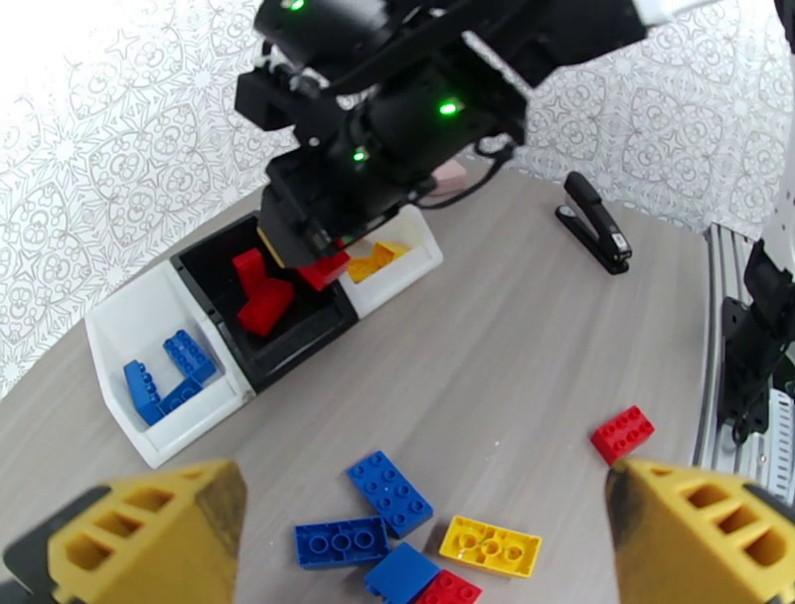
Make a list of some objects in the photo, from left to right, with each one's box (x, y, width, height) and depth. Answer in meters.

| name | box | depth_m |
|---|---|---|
| white plastic bin | [85, 261, 169, 207] | 0.369 |
| blue toy brick | [123, 361, 40, 65] | 0.302 |
| blue toy brick | [158, 378, 45, 37] | 0.325 |
| blue toy brick | [163, 330, 53, 54] | 0.359 |
| black plastic bin | [171, 214, 188, 178] | 0.363 |
| red toy brick | [238, 278, 57, 59] | 0.414 |
| blue toy brick | [295, 517, 96, 52] | 0.243 |
| white plastic bin | [339, 206, 104, 113] | 0.449 |
| blue toy brick | [347, 451, 86, 87] | 0.257 |
| blue toy brick | [365, 543, 74, 61] | 0.212 |
| yellow toy brick | [439, 516, 104, 62] | 0.232 |
| black stapler | [556, 172, 76, 103] | 0.514 |
| red toy brick | [591, 406, 64, 60] | 0.292 |

